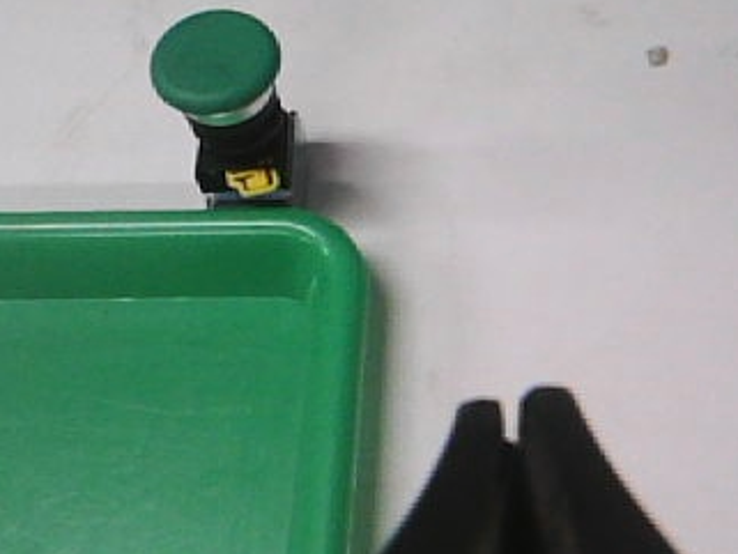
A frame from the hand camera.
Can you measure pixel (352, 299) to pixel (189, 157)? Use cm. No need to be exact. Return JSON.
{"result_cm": 10}
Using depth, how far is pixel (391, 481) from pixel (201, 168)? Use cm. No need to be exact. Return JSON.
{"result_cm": 11}
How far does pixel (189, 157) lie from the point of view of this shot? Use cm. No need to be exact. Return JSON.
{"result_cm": 42}
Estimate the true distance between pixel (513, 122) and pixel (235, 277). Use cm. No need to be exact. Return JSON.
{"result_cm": 12}
